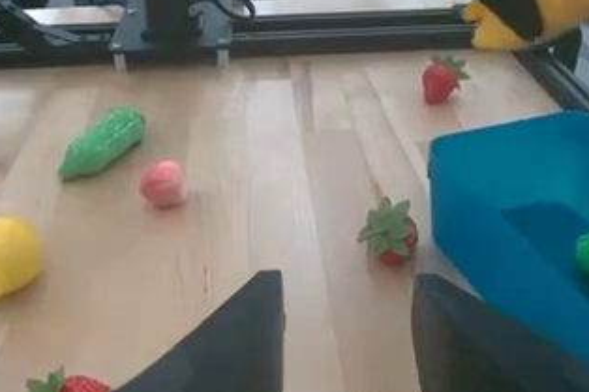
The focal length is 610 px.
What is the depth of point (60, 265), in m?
0.396
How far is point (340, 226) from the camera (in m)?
0.426
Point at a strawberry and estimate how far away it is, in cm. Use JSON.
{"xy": [389, 235], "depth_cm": 38.3}
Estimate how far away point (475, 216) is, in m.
0.345
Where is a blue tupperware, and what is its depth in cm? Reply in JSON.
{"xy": [539, 179], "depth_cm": 42.9}
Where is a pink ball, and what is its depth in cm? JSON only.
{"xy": [164, 188], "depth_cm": 43.1}
